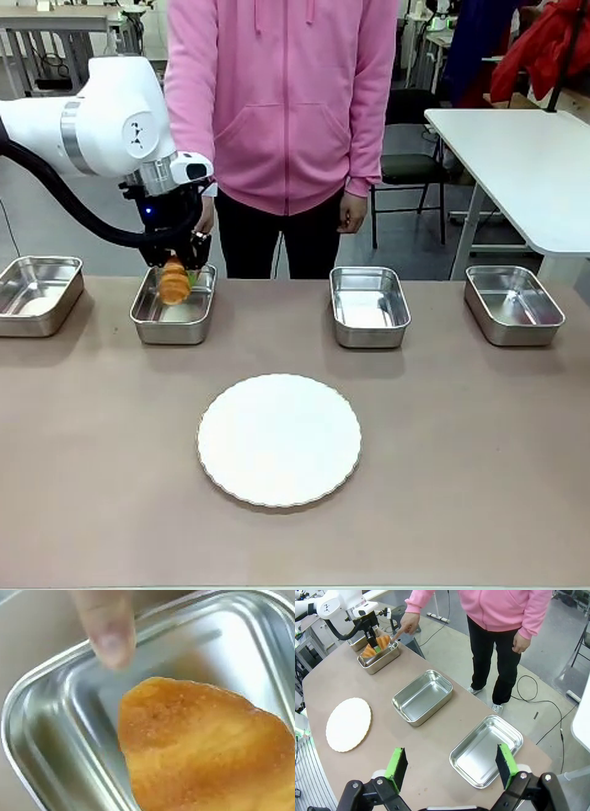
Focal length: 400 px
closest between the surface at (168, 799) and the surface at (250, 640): surface at (168, 799)
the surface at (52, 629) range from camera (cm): 19.4
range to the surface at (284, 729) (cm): 10.2
